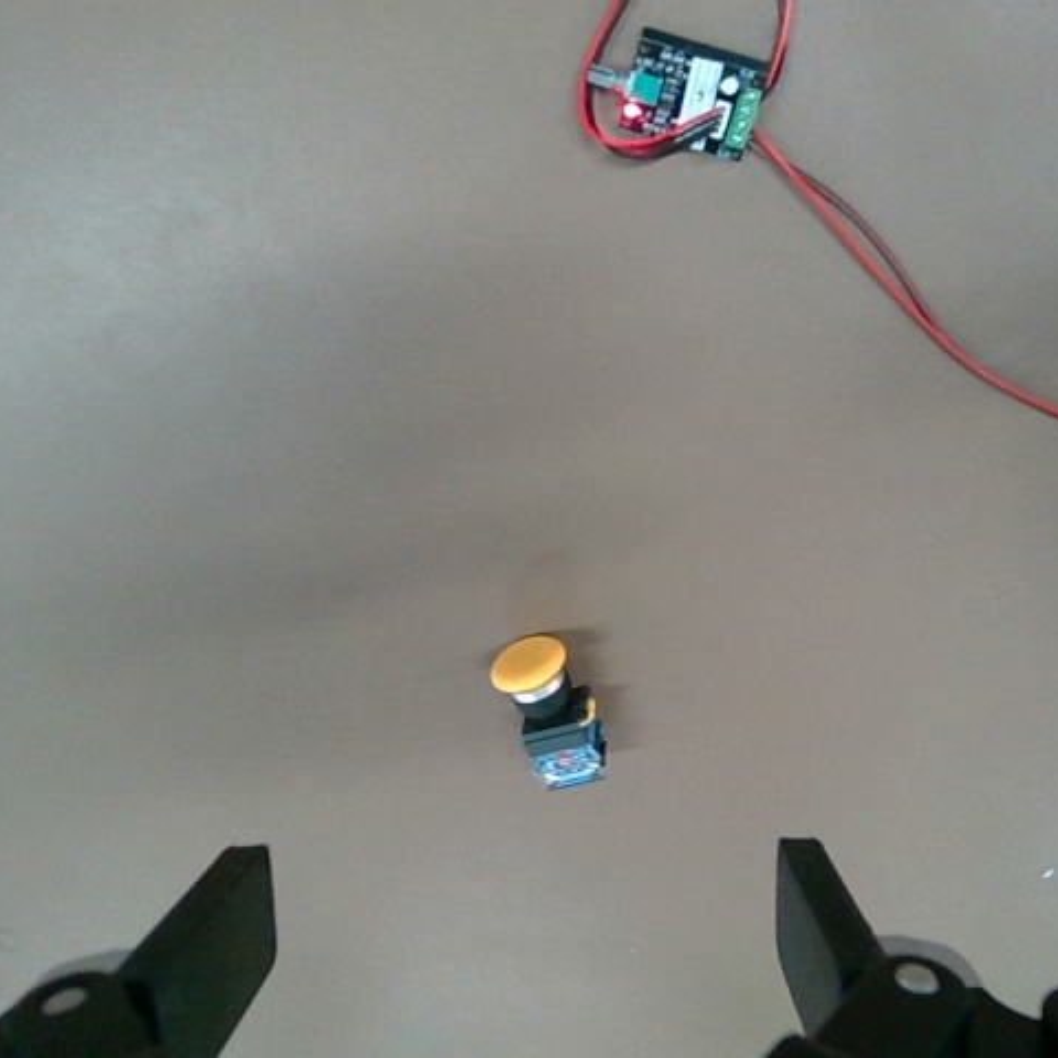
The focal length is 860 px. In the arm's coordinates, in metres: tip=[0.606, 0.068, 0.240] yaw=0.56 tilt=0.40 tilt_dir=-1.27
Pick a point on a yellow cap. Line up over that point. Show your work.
Yellow cap: pixel (530, 662)
Going straight down, the gripper lands at: (616, 426)
Error right in the image ≈ -0.041 m
Error up in the image ≈ -0.115 m
Image right, in the arm's axes = (cos(yaw), sin(yaw)) = (cos(0.56), sin(0.56)) = (0.847, 0.531)
Image up, in the arm's axes = (-sin(yaw), cos(yaw)) = (-0.531, 0.847)
Move = error right × image right + error up × image up = -0.041 × (0.847, 0.531) + (-0.115) × (-0.531, 0.847) = (0.026, -0.119) m
Goal = tip + move = (0.606, 0.068) + (0.026, -0.119) = (0.632, -0.051) m
Length of the move = √(0.026² + (-0.119)²) = 0.122 m
Lined up already (within 0.02 m)? 0.122 ≥ 0.02, so no
